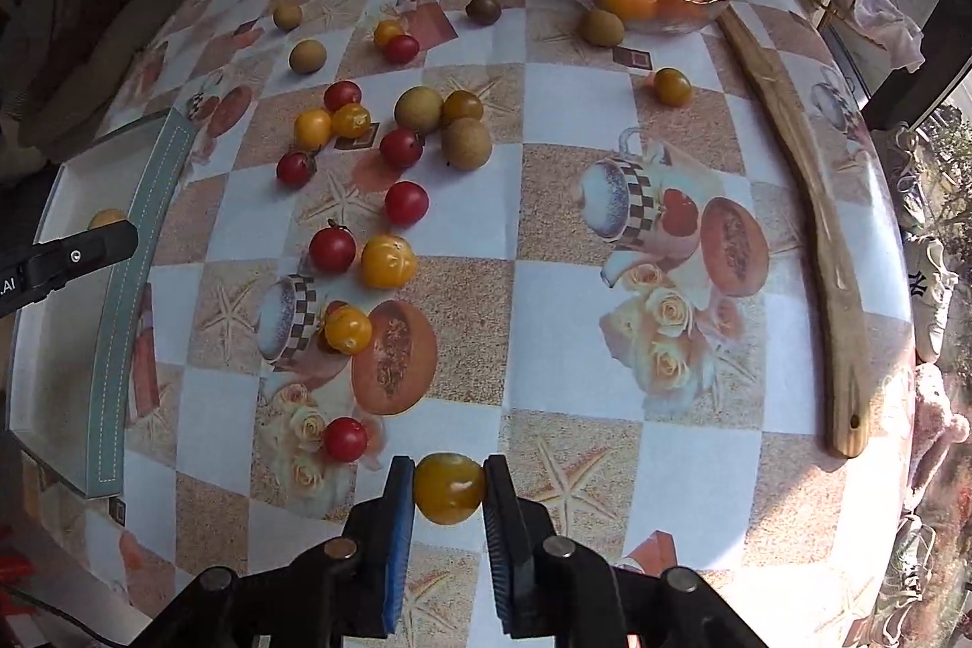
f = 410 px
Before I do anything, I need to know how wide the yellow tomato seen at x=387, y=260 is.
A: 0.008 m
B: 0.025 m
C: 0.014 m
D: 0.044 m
B: 0.025 m
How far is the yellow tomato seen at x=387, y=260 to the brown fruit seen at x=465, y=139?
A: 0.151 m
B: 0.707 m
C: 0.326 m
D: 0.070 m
D: 0.070 m
